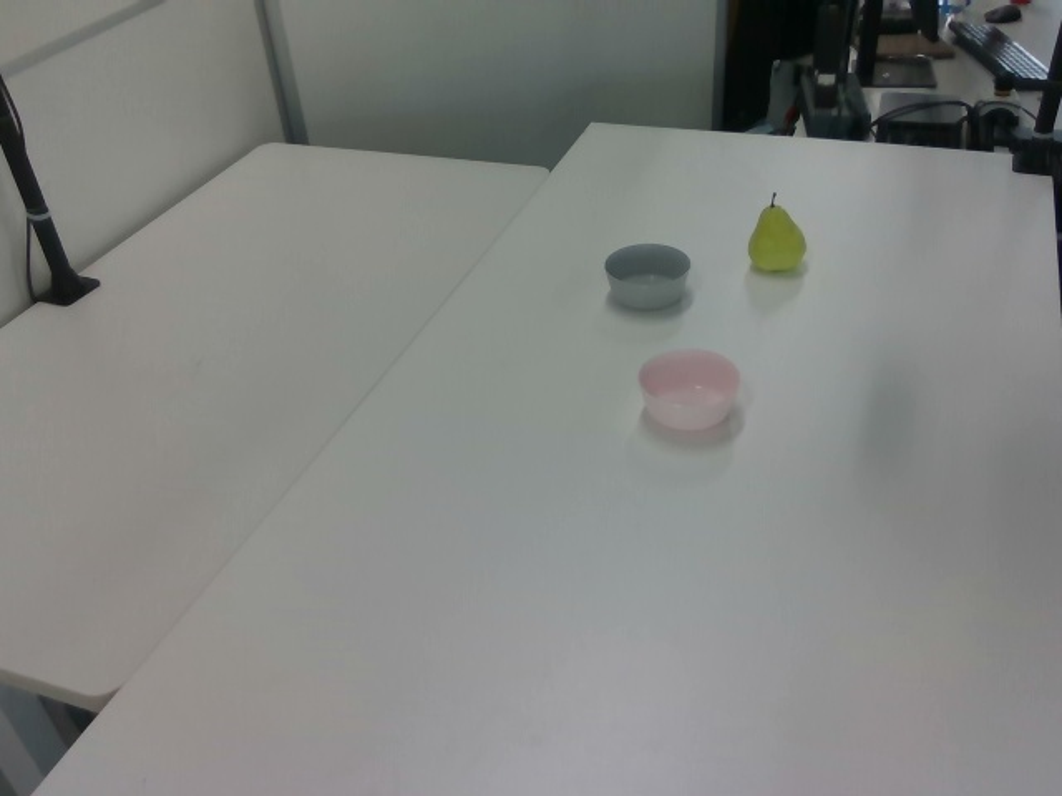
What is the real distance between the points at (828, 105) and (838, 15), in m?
0.10
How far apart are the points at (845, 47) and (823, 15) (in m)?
0.05
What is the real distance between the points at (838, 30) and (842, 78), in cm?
13.9
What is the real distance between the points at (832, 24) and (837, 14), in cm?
1.0
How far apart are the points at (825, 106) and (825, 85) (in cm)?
2.5
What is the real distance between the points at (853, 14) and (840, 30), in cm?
4.9
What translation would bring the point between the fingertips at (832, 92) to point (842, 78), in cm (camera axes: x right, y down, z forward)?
2.0, -2.4, 3.0
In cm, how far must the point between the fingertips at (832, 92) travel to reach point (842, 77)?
4.3
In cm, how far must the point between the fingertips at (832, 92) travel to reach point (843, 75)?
4.4
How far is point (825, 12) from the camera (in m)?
0.98
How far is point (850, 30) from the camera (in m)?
1.01
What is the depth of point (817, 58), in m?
1.00
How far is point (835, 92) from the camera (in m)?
1.03
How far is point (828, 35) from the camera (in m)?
0.98
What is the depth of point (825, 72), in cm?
101.5
